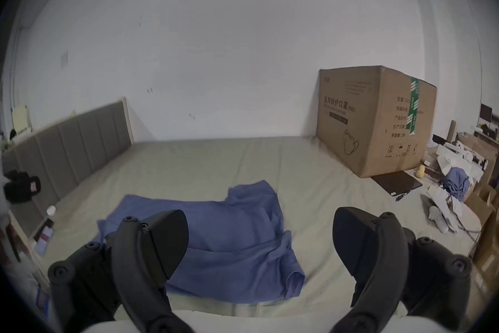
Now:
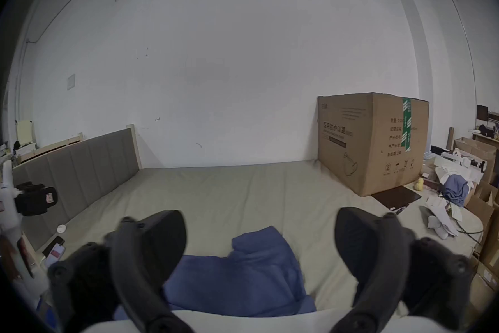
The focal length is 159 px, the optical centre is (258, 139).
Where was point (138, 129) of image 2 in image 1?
[130, 101]
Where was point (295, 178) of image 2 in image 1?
[291, 154]
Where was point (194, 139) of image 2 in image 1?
[187, 111]
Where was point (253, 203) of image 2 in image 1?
[245, 178]
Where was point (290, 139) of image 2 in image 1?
[288, 113]
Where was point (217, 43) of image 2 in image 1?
[213, 11]
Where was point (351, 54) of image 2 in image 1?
[357, 29]
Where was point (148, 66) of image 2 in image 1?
[141, 37]
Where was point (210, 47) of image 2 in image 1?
[206, 15]
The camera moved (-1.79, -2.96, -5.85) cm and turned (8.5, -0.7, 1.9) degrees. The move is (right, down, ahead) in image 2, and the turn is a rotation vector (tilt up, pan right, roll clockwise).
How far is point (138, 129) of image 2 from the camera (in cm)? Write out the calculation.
Same point in image 1: (130, 101)
Lens distortion: too large to triangulate
Depth by eye ≈ 110.1 cm
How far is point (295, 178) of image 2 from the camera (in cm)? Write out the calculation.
Same point in image 1: (291, 154)
Lens distortion: small
With the camera's turn undone = (291, 154) rotated by (-8.5, 0.7, -1.9) degrees = (295, 177)
Shift in y = 177 - 178 = -1 px, too small to triangulate
Depth by eye ≈ 91.5 cm
